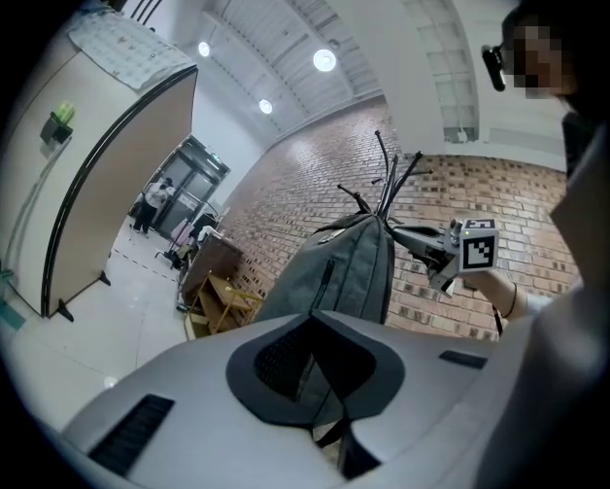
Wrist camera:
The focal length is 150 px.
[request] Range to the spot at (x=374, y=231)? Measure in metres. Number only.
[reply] 0.256
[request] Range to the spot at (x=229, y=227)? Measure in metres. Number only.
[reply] 2.774
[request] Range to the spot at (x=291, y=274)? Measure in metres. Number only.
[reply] 0.306
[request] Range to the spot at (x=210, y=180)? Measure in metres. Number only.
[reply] 3.800
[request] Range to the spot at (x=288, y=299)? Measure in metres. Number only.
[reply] 0.264
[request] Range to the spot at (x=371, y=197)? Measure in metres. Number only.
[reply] 1.074
